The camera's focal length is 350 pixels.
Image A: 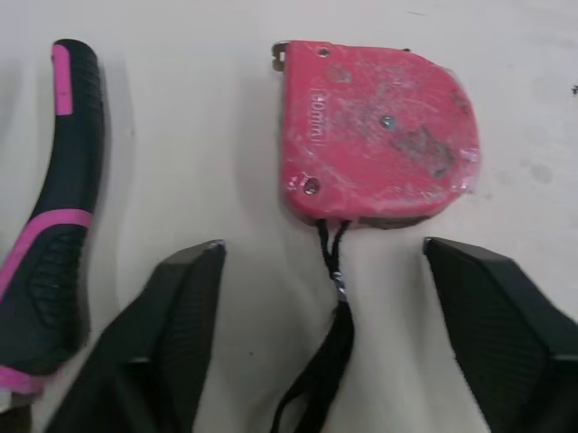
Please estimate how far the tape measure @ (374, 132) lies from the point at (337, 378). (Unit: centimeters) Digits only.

7.0

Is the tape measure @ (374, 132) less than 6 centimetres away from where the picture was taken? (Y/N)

N

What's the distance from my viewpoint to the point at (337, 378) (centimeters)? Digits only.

9.5

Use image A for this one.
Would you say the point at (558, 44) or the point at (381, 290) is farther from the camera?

point at (558, 44)

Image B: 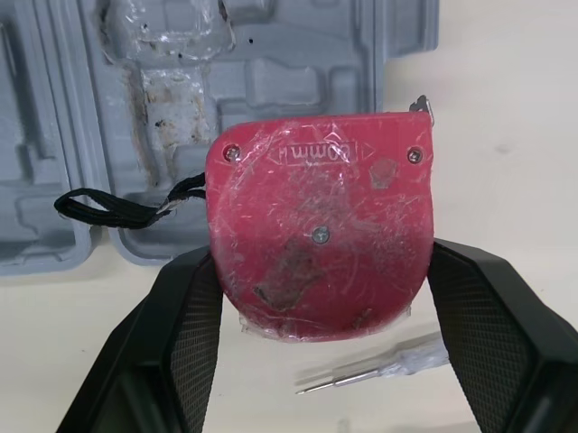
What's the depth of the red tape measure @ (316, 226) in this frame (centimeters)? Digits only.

8.8

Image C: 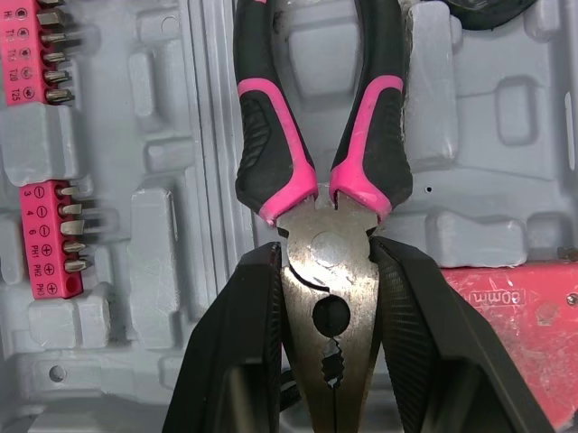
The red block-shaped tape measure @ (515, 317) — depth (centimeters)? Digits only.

11.6

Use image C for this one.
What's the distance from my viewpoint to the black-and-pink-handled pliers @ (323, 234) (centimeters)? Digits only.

8.8

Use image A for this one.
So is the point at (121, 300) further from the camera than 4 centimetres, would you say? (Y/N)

Y

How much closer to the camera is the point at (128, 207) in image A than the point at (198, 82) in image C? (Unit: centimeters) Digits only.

2.7

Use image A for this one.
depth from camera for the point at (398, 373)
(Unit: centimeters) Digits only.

9.5

